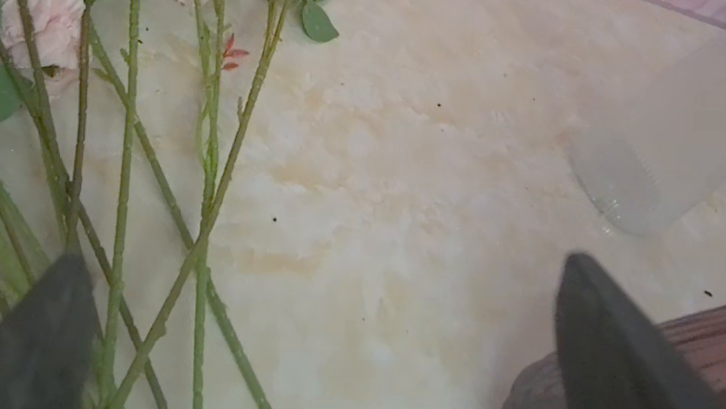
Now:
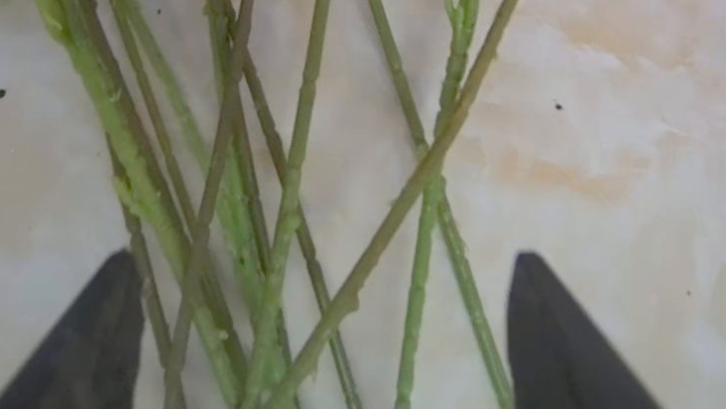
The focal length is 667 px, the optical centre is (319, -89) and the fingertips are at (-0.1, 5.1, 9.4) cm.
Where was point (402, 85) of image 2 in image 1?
[177, 217]
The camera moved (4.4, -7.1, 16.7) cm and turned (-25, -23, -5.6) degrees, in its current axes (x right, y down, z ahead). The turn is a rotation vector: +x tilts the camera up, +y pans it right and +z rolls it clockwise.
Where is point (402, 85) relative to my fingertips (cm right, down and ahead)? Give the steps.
In image 1: (177, 217)
Lens distortion: small, but non-square pixels can throw off triangulation
Depth ≈ 22.8 cm
Right of the camera ≈ 2.8 cm
Down from the camera ≈ 5.6 cm
From the fingertips = (right, down, depth) - fingertips = (2.8, 5.6, 22.8) - (-0.1, 5.1, 9.4) = (2.9, 0.5, 13.4) cm
Between the fingers? no
